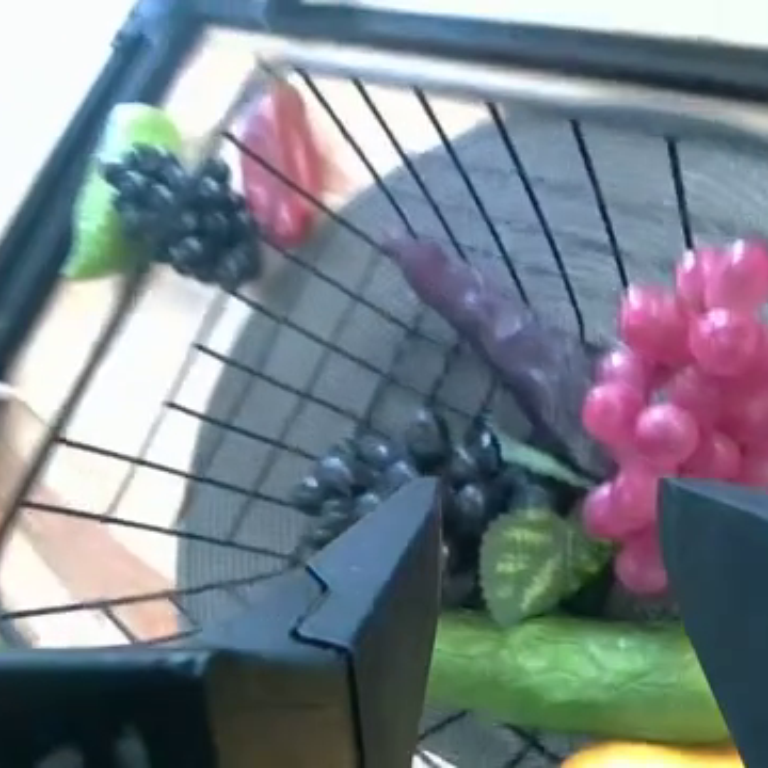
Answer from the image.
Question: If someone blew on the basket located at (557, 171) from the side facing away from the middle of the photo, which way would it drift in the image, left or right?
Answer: left

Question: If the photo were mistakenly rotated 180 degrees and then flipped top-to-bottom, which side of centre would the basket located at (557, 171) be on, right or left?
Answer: left

